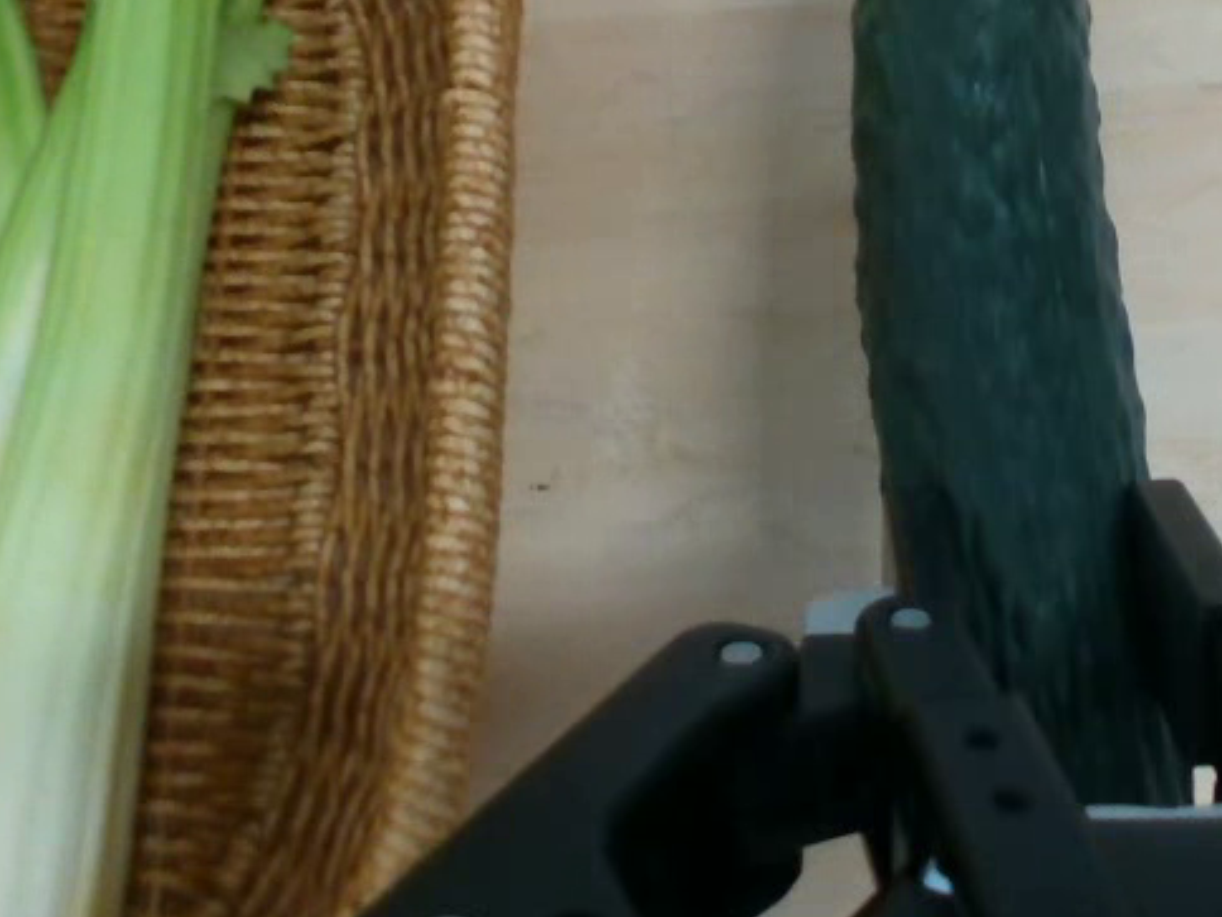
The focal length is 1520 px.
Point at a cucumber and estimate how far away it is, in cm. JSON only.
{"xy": [1008, 418], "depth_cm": 18.6}
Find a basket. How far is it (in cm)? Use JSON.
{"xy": [329, 562], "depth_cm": 27.9}
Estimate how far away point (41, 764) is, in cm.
22.2
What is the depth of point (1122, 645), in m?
0.179
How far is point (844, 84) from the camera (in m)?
0.313
